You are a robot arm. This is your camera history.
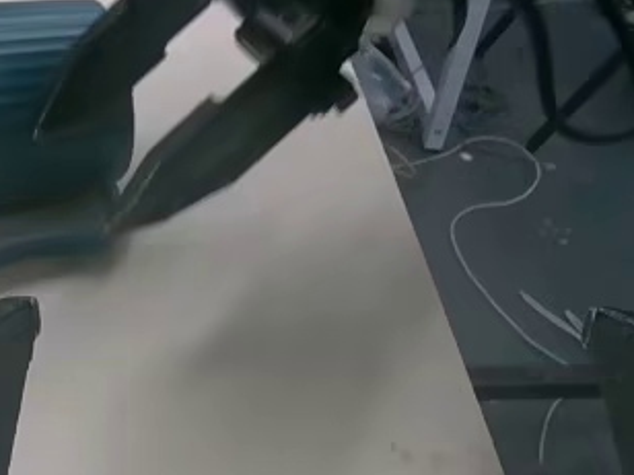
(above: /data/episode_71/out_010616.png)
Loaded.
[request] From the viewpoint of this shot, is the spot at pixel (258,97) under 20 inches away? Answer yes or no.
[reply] yes
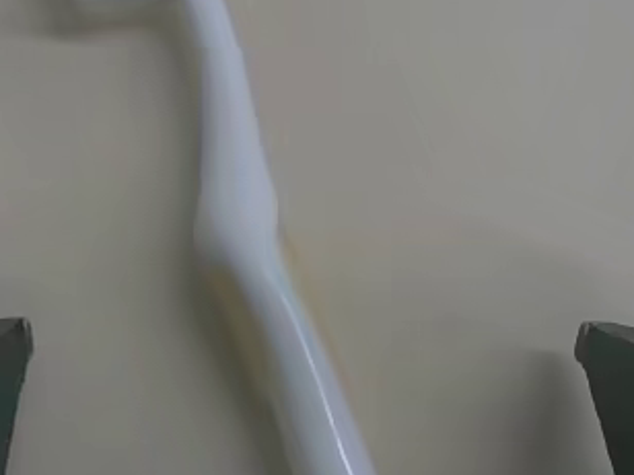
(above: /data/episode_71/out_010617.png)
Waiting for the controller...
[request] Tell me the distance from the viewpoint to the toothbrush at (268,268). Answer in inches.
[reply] 3.8 inches
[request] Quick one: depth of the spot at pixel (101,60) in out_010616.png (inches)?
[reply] 11.0 inches
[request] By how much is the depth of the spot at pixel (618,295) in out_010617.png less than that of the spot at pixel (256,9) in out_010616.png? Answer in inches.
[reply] 5.5 inches
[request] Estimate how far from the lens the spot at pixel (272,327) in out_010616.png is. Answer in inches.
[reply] 12.1 inches
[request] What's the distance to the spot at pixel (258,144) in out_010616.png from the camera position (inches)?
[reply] 10.3 inches
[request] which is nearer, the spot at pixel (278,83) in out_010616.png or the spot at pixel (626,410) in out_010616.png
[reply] the spot at pixel (626,410) in out_010616.png
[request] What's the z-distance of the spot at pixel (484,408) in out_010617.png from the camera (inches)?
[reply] 3.9 inches
